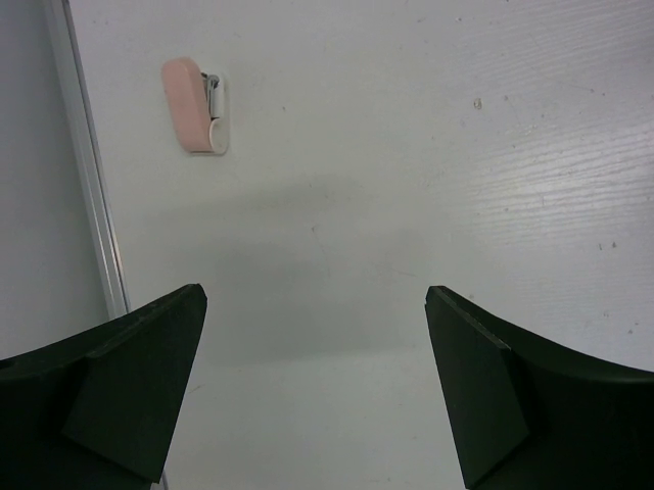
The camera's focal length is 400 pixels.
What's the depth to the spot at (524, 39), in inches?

about 10.0 in

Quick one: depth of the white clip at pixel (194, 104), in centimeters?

about 26.9 cm

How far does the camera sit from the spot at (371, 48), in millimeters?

about 276 mm

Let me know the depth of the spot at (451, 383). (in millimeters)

about 121 mm

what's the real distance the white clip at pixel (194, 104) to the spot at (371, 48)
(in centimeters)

about 12.8 cm

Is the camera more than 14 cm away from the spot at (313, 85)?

yes

